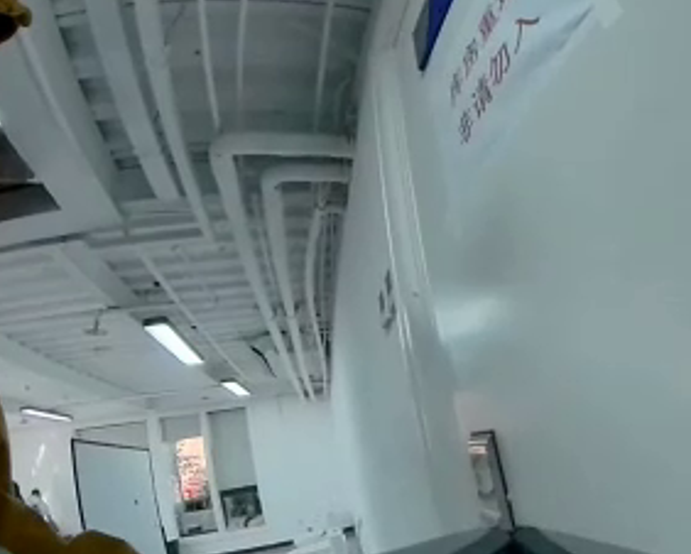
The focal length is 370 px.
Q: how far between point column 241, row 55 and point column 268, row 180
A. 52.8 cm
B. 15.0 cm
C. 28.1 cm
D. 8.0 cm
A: A
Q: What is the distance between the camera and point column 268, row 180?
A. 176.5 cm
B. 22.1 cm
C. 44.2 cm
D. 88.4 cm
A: A
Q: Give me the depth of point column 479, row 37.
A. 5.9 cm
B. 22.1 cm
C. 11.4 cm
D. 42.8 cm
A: D
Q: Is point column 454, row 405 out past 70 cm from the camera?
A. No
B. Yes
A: A
